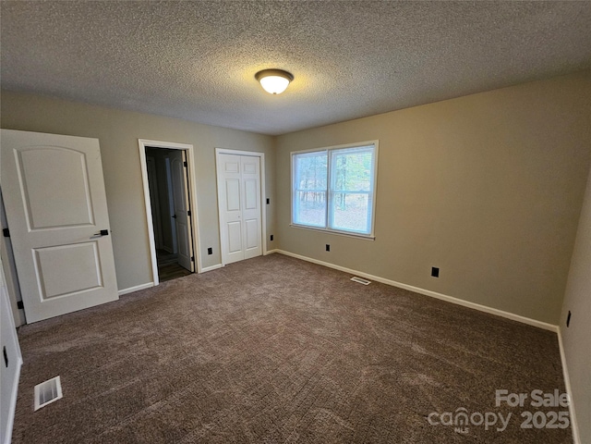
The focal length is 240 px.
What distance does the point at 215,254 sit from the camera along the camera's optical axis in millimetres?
4266

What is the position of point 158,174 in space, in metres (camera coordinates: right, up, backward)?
(-3.01, 1.05, -5.19)

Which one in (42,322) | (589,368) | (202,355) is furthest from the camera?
(42,322)

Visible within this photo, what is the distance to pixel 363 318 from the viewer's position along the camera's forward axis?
2629 mm

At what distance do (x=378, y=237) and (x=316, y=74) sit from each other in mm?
2373

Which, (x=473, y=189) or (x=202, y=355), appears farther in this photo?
(x=473, y=189)

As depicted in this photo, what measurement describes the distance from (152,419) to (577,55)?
399 cm

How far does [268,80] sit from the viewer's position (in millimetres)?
2062

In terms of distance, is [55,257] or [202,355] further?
[55,257]

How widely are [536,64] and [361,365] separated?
2849 millimetres

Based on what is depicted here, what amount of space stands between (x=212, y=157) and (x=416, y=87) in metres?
3.09

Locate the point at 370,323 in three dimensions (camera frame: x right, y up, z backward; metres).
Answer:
(0.81, -1.09, -2.54)

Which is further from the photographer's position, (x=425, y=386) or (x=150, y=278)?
(x=150, y=278)

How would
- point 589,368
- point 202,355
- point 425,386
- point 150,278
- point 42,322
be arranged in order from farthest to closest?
point 150,278, point 42,322, point 202,355, point 425,386, point 589,368

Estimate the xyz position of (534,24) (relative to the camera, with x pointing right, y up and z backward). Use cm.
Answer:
(147, 121, -145)

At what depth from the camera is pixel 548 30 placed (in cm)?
151

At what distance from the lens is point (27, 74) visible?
6.72ft

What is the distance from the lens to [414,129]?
3053 millimetres

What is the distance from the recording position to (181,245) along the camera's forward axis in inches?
174

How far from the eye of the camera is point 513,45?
5.50 ft

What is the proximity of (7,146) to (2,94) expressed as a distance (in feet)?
1.81

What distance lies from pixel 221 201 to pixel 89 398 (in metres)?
3.02

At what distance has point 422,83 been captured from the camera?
91.7 inches
